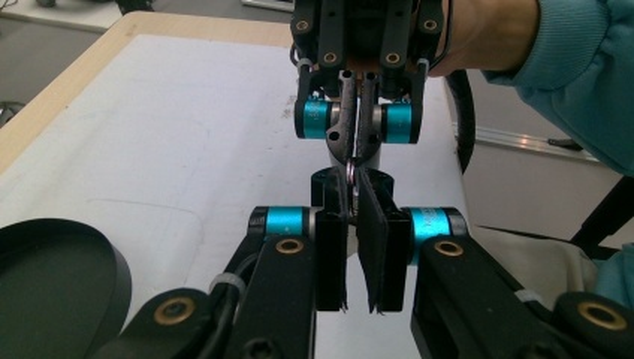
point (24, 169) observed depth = 36 centimetres
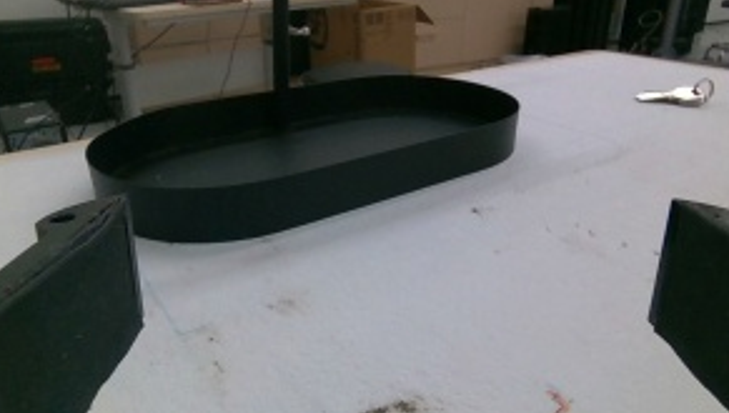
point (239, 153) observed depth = 38 centimetres
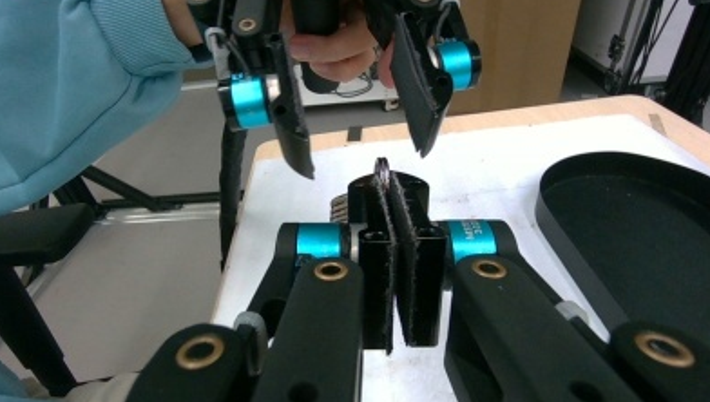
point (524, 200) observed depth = 41 centimetres
